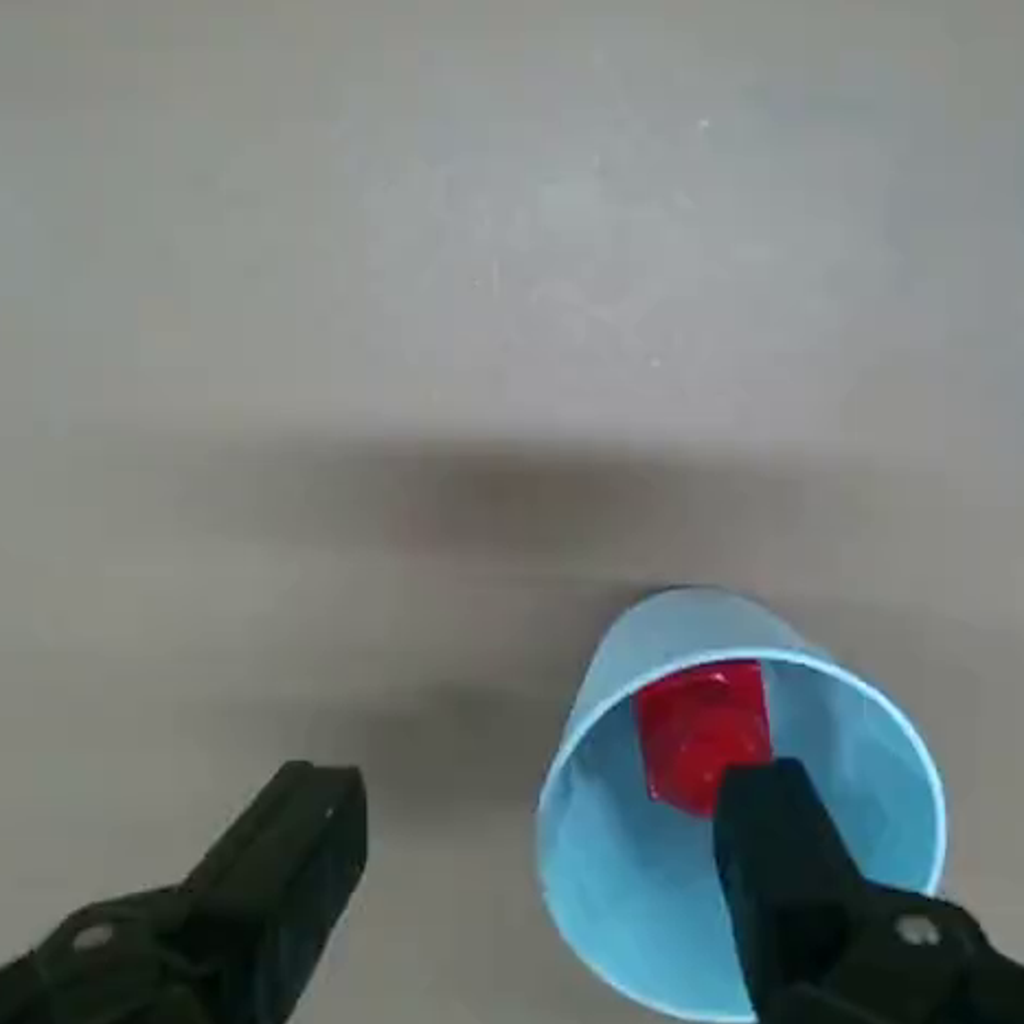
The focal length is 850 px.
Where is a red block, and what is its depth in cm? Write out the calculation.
Position in the image: (698, 733)
Opposite edges: (642, 750), (768, 732)
Apparent span = sqrt((768 - 642)^2 + (750 - 732)^2) = 127 px
Physical span ≈ 2.8 cm
Distance from the camera = focal length * physical span / apparent span = 850 * 2.8 / 127 = 18.7 cm
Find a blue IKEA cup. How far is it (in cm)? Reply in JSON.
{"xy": [656, 906], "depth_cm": 18.5}
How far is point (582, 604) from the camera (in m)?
0.232
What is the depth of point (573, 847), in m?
0.180
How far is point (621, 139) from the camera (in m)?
0.211
